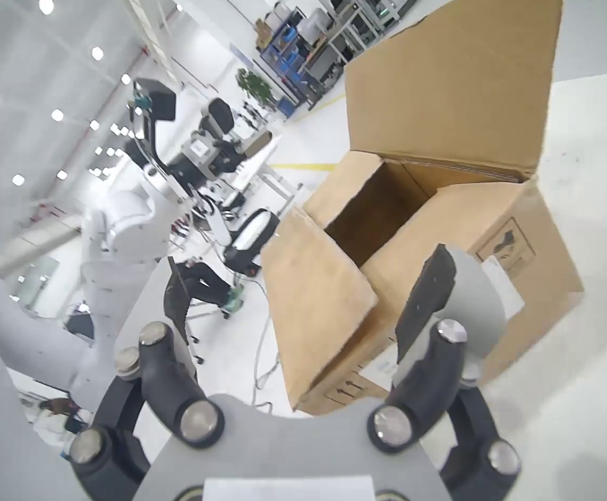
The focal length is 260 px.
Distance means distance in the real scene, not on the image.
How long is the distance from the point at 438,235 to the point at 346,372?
13.1 cm

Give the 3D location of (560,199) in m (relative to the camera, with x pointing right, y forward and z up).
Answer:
(0.297, 0.273, 0.059)

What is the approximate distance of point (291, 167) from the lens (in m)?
3.83

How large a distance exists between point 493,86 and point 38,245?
28.162 ft

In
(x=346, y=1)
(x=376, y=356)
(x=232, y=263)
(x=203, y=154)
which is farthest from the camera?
(x=346, y=1)

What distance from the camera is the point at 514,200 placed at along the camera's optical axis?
0.17 metres

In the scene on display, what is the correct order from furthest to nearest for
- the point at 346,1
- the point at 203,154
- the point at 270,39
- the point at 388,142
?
1. the point at 270,39
2. the point at 346,1
3. the point at 203,154
4. the point at 388,142

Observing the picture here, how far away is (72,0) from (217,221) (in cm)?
573.8

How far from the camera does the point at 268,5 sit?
5.29 metres

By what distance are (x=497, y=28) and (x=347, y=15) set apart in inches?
221.79

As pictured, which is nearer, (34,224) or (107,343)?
(107,343)

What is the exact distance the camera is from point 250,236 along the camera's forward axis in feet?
7.82

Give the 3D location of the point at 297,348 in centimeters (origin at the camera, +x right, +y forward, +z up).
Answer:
(-0.6, 23.5, -8.9)

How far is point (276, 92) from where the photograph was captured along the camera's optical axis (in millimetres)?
6459

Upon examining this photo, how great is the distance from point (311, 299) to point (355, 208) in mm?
173

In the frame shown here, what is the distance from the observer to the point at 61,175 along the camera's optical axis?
21.621 feet

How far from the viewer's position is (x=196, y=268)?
7.037ft

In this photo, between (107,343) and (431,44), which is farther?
(107,343)

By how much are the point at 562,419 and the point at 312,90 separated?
617.1cm

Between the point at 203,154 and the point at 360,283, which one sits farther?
the point at 203,154

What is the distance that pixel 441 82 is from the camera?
0.691ft

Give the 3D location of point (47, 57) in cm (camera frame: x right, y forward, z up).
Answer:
(-496.3, 435.6, 371.3)

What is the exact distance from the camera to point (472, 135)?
20.3cm
